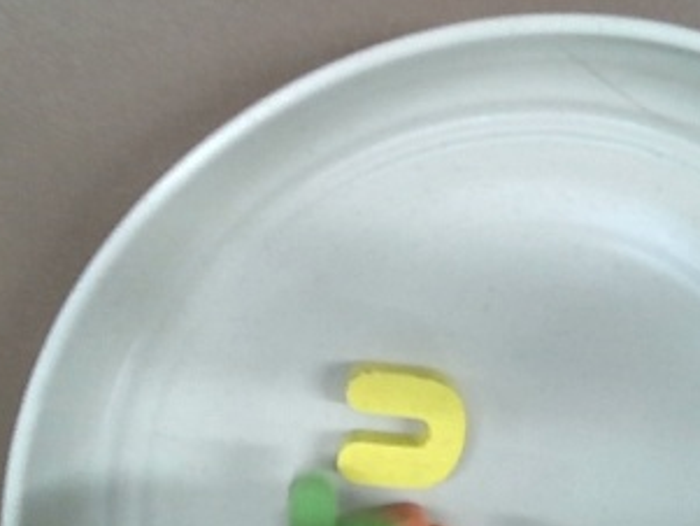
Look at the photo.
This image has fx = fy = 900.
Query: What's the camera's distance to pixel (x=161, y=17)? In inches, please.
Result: The depth is 6.8 in.
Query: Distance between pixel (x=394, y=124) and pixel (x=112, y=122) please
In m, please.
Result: Somewhere around 0.055 m.
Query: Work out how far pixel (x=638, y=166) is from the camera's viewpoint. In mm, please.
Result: The depth is 171 mm.
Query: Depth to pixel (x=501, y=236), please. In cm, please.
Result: It's 17.7 cm away.
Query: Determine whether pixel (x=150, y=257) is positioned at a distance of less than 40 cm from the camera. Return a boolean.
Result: True
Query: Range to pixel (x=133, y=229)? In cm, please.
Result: I'd say 15.3 cm.
